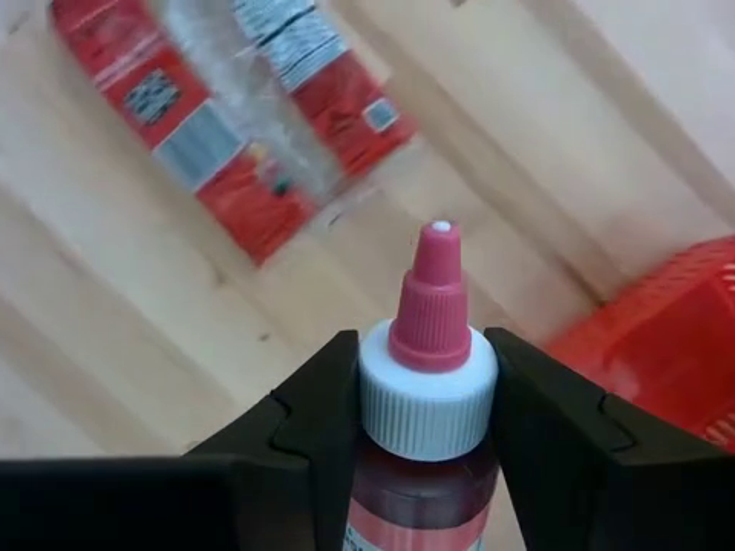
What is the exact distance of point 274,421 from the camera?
0.07m

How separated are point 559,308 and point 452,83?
130mm

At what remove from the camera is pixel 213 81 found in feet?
0.77

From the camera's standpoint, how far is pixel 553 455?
71mm

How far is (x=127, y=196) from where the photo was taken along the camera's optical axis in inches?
10.06

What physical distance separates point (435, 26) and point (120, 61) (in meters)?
0.15

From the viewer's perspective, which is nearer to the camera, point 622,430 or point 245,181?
point 622,430

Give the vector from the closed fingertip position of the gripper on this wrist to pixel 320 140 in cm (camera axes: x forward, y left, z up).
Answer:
(13.2, 3.7, 8.3)

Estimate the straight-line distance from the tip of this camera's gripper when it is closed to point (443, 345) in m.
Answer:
0.02

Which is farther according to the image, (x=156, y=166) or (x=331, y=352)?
(x=156, y=166)

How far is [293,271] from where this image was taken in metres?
0.26

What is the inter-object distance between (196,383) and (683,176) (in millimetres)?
281

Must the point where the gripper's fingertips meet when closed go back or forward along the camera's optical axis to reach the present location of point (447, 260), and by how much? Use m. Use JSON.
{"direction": "back", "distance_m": 0.022}

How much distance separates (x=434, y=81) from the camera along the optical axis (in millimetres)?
249

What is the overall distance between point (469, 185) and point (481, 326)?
74 millimetres

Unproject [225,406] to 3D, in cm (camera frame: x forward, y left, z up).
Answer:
(27.2, 7.6, -7.1)

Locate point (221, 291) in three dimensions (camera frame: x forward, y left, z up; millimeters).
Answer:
(263, 76, -8)

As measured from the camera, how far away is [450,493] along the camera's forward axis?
3.58 inches

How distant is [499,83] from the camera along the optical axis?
24.9 cm

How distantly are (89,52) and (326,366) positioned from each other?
8.74 inches

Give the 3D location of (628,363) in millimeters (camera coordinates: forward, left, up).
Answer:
(262, -140, -47)

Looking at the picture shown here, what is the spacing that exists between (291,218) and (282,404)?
182 millimetres

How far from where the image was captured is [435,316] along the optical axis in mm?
88

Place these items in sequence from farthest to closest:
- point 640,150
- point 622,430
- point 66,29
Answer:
point 640,150
point 66,29
point 622,430

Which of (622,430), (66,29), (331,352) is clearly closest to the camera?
(622,430)

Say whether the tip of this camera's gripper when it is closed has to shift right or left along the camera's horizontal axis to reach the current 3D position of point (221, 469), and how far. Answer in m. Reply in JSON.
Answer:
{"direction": "left", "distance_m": 0.025}

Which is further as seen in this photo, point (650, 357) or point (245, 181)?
point (650, 357)
